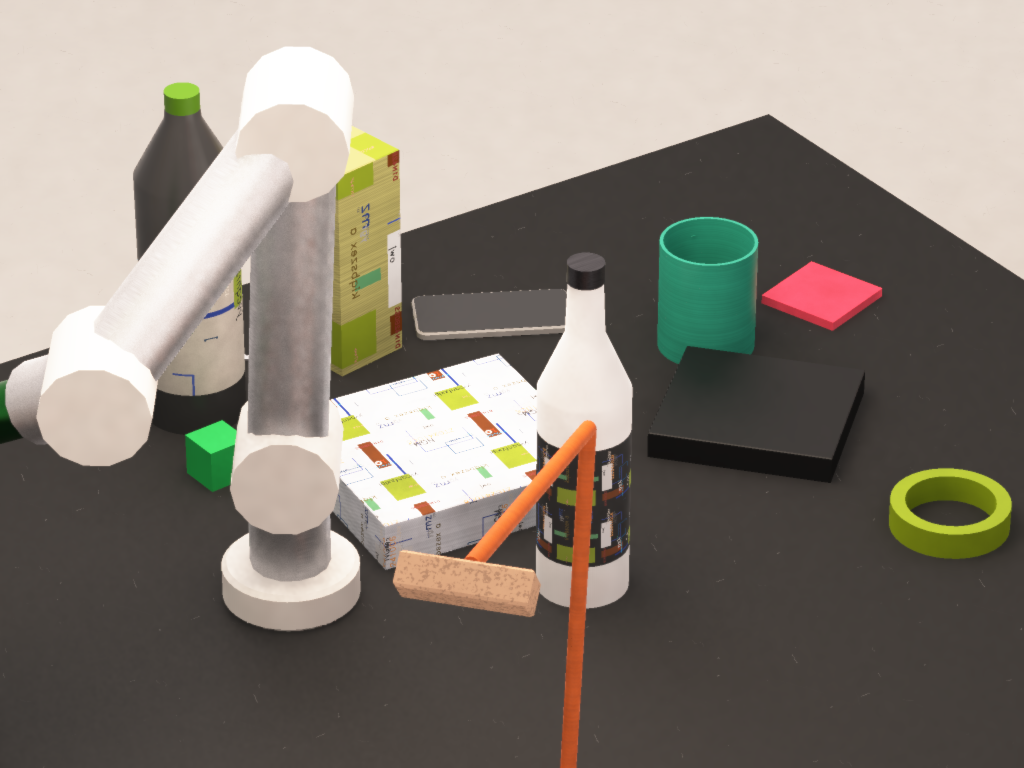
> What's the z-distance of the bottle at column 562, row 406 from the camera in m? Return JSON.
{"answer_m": 3.31}
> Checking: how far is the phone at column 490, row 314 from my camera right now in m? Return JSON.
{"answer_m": 3.79}
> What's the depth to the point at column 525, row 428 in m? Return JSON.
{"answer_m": 3.56}
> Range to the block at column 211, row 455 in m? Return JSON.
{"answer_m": 3.54}
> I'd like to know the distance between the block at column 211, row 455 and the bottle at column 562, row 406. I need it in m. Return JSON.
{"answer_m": 0.37}
